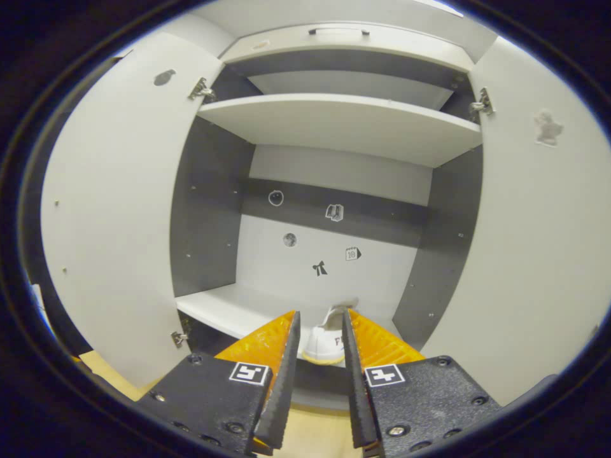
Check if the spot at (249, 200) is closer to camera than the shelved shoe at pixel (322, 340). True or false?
false
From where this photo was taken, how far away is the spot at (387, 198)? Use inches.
approximately 18.1 inches
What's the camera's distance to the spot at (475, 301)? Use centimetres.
approximately 14.4 centimetres
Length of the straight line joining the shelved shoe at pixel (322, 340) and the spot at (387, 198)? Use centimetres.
approximately 38.3 centimetres
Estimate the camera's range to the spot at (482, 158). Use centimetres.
approximately 18.7 centimetres
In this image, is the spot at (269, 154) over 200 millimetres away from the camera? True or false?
true
